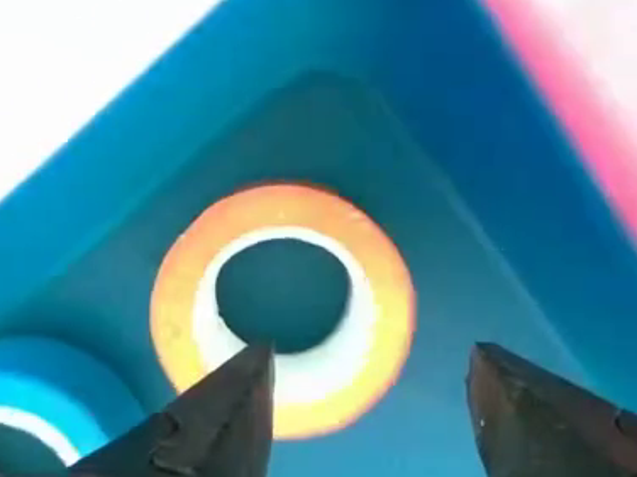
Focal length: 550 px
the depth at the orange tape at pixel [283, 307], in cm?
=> About 15.6 cm.
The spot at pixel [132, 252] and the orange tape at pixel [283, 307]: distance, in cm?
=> Straight line: 4.5 cm.
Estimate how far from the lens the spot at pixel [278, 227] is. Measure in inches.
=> The depth is 5.1 in.
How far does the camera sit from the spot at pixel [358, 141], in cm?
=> It's roughly 14.7 cm from the lens.
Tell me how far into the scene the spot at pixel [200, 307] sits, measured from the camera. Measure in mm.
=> Roughly 140 mm.
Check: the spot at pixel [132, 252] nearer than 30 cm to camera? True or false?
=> True.
